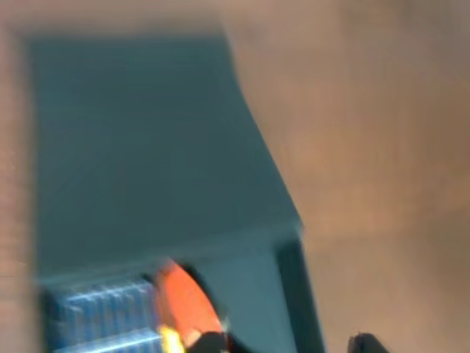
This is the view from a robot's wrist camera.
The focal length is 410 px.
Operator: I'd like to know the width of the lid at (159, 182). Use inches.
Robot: The width of the lid at (159, 182) is 7.2 in.
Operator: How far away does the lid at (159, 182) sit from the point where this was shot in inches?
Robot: The depth of the lid at (159, 182) is 12.7 in.
